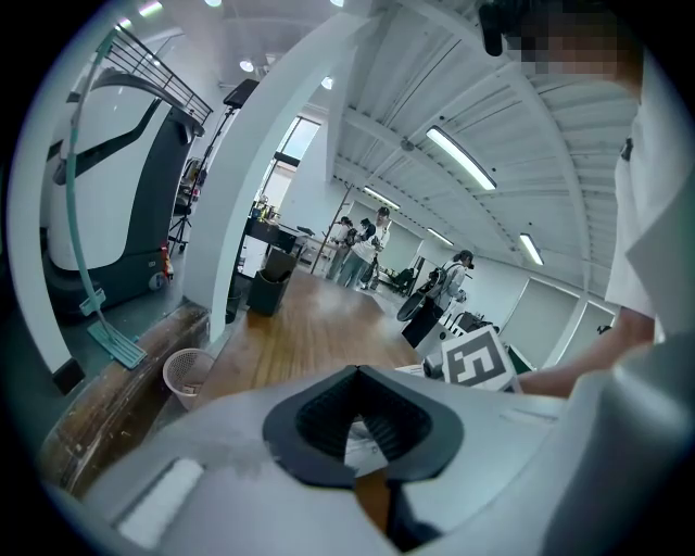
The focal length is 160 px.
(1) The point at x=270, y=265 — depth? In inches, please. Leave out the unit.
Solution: 17.1
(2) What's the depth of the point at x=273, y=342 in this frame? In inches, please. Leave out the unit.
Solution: 13.2
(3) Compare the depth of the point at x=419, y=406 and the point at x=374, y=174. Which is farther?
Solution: point at x=374, y=174
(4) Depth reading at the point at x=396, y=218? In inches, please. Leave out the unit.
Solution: 156.5
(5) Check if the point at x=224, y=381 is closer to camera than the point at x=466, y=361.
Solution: No
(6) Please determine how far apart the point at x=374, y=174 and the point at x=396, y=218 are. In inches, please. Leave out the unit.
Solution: 48.7
